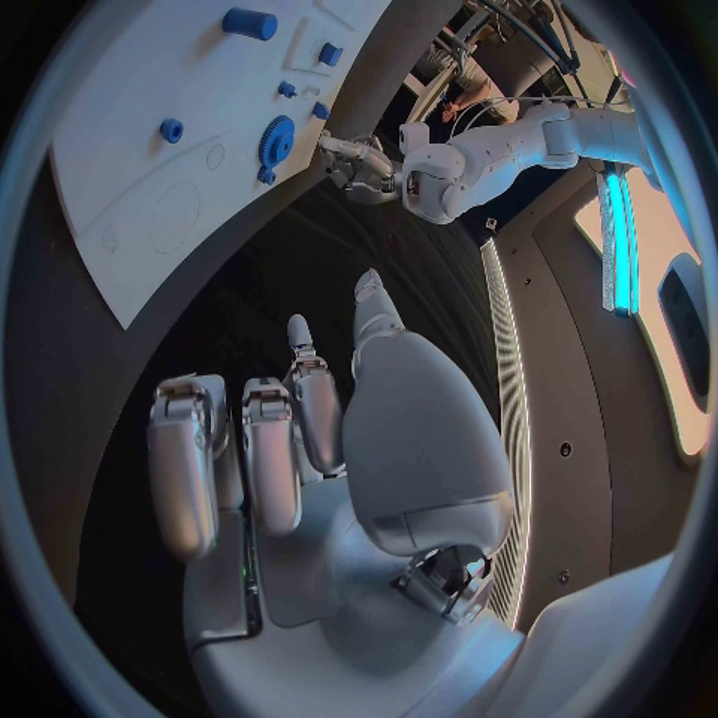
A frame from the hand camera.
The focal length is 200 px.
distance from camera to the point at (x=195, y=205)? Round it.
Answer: approximately 15 cm
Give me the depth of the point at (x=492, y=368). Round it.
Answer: approximately 151 cm
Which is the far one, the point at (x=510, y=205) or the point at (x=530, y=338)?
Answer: the point at (x=510, y=205)
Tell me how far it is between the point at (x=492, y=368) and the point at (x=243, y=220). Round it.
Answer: approximately 188 cm
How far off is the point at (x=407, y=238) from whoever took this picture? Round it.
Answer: approximately 126 cm
